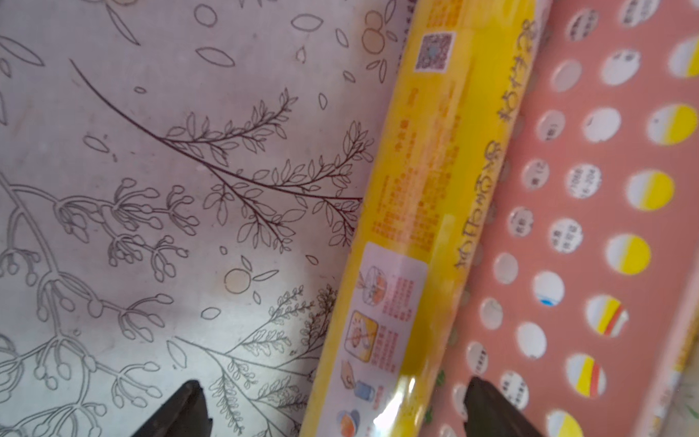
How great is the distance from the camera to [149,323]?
0.376 feet

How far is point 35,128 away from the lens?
0.093 metres

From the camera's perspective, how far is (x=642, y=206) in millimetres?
74

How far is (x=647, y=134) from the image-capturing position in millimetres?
75

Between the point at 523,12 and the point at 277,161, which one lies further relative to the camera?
the point at 277,161

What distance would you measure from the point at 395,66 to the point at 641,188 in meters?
0.081

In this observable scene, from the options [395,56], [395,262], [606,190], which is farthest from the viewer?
[395,56]

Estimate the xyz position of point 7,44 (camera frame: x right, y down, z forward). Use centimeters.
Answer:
(-9.1, -4.4, 8.7)

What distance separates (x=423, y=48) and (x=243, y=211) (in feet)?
0.247

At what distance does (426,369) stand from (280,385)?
60mm

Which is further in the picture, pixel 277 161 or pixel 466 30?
pixel 277 161

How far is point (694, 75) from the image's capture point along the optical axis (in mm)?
70

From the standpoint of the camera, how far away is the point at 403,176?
10.0cm

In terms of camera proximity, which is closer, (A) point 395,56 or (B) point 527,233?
(B) point 527,233

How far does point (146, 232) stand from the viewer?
108 millimetres

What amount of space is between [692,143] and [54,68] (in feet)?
0.504

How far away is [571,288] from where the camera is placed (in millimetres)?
84

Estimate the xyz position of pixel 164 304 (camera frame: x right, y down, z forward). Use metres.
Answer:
(-0.062, 0.027, 0.115)

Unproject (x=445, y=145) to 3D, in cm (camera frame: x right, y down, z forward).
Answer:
(2.7, -1.9, 9.6)

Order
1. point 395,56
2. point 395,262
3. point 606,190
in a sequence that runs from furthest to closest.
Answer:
point 395,56
point 395,262
point 606,190

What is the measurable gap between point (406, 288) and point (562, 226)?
1.71 inches

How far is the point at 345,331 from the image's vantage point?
110 mm

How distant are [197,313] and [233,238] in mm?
27
